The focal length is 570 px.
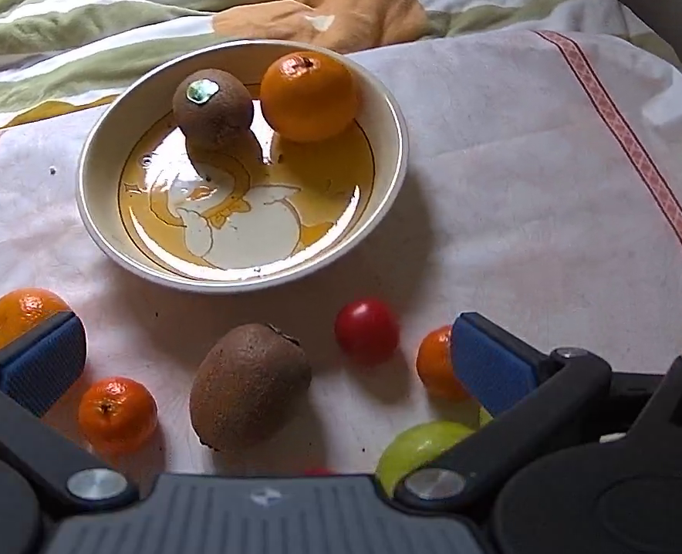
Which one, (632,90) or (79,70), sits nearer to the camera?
(632,90)

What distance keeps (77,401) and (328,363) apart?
0.14 m

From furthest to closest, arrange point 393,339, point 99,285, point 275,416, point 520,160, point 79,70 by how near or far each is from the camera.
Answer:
point 79,70 > point 520,160 > point 99,285 > point 393,339 > point 275,416

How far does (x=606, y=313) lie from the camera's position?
303 millimetres

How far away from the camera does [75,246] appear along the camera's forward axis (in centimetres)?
33.4

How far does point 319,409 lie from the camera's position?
0.28 m

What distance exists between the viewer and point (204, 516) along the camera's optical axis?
5.6cm

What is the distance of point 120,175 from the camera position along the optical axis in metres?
0.35

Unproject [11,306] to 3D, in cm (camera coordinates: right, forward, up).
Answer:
(-16.9, 26.4, -2.1)

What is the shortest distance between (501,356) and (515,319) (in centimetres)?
19.7

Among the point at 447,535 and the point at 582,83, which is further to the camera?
the point at 582,83

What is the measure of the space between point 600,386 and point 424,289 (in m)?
0.23

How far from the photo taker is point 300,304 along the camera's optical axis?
31.3 cm

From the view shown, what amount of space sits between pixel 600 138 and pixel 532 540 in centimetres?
37.5

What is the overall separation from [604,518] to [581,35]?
0.45 m

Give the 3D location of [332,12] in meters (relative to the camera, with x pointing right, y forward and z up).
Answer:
(-0.005, 0.716, 0.352)

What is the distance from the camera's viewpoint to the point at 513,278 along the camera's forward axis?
31.7 centimetres

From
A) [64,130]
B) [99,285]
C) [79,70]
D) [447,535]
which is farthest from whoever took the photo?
[79,70]

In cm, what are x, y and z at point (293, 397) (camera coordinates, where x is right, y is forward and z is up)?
(-2.0, 25.6, -5.5)

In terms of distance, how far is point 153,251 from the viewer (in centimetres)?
32.2

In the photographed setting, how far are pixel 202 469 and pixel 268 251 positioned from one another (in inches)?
4.99

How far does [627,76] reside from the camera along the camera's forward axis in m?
0.39

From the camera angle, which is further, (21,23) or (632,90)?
(21,23)
